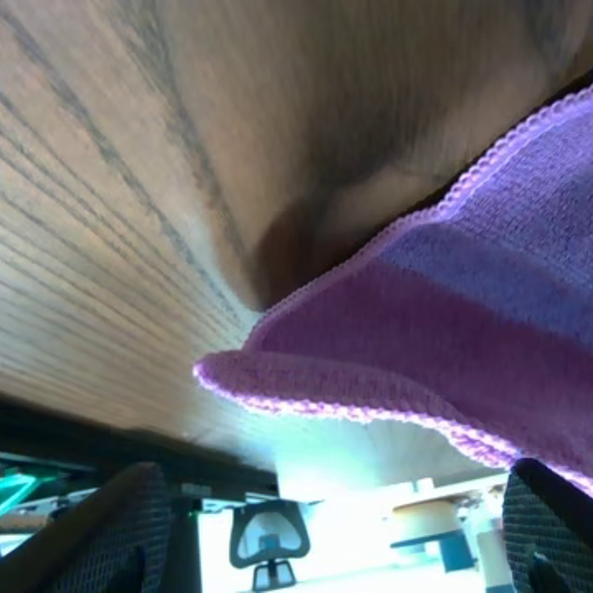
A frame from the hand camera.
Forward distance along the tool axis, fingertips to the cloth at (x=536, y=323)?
About 3.2 inches along the axis.
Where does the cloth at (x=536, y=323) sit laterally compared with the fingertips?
Estimate: 2.7 inches to the right.
